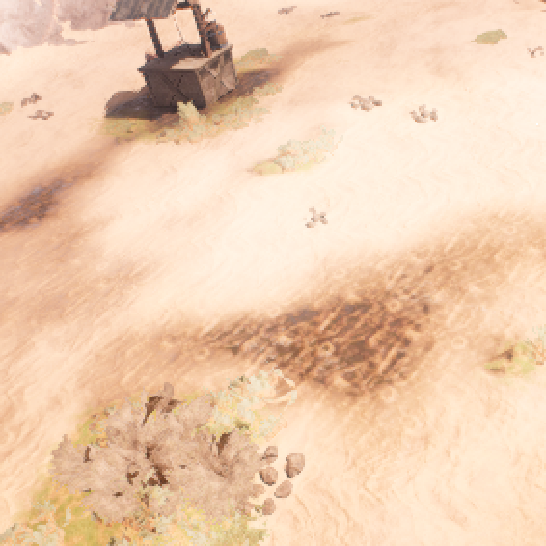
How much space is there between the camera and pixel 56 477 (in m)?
5.29

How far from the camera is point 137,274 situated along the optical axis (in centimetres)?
872

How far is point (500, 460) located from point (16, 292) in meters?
7.07

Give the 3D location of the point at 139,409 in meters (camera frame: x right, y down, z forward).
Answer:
(-1.27, 1.36, 6.03)

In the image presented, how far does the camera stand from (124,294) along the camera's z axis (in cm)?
837

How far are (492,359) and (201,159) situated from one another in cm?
731

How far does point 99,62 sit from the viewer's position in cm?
1857

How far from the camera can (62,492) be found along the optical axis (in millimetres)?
5776

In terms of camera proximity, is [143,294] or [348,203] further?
[348,203]

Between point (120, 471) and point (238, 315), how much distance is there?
248 cm

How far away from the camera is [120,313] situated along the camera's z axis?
8017mm

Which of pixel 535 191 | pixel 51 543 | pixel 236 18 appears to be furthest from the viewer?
pixel 236 18

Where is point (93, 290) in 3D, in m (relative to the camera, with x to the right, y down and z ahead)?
(-2.36, 0.31, 8.73)

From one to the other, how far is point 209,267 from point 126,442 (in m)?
3.21

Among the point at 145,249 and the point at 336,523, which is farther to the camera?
the point at 145,249

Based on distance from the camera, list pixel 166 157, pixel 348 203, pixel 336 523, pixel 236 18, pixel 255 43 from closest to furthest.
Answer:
pixel 336 523
pixel 348 203
pixel 166 157
pixel 255 43
pixel 236 18

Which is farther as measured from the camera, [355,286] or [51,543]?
[355,286]

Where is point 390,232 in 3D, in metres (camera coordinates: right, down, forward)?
(1.57, -0.49, 8.19)

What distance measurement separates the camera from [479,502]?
4550 mm

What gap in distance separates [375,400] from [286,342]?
1.37 meters

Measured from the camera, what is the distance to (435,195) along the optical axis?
8.74 m

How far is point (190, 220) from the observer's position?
31.7ft

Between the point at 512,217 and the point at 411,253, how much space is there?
1.44 m
